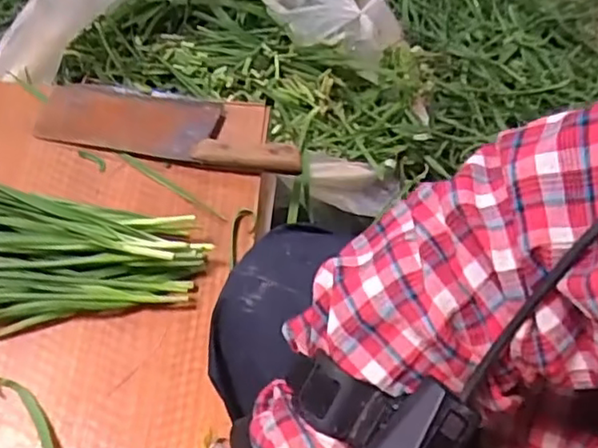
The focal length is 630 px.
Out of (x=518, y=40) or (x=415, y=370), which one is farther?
(x=518, y=40)

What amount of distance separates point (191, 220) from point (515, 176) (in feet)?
1.131

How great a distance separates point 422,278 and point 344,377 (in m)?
0.067

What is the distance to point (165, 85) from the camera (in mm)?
865

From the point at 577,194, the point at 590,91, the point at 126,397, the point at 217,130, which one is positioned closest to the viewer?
the point at 577,194

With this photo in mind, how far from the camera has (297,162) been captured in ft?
2.069

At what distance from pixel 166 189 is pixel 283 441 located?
1.168ft

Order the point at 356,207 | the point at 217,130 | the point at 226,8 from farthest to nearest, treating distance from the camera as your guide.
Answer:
the point at 226,8
the point at 356,207
the point at 217,130

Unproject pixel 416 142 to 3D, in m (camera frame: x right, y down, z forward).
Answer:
(0.147, -0.103, 0.801)

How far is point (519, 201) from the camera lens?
0.291m

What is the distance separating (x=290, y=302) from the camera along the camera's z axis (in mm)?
457

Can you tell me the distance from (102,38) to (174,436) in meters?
0.632

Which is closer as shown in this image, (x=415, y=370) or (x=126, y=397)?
(x=415, y=370)

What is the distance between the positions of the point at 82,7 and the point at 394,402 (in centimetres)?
68.8

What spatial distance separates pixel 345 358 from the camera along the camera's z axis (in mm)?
338

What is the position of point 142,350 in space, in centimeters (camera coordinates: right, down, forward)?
(-13.3, 10.8, 53.3)

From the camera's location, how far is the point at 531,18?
1.214m

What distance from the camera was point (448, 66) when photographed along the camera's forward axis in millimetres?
1022

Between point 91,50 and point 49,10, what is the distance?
17.7 centimetres

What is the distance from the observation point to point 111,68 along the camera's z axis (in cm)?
85.7

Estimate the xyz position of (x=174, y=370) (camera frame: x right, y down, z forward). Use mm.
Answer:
(-104, 123, 527)

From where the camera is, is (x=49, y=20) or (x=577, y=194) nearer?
(x=577, y=194)

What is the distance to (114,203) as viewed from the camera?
2.010 feet
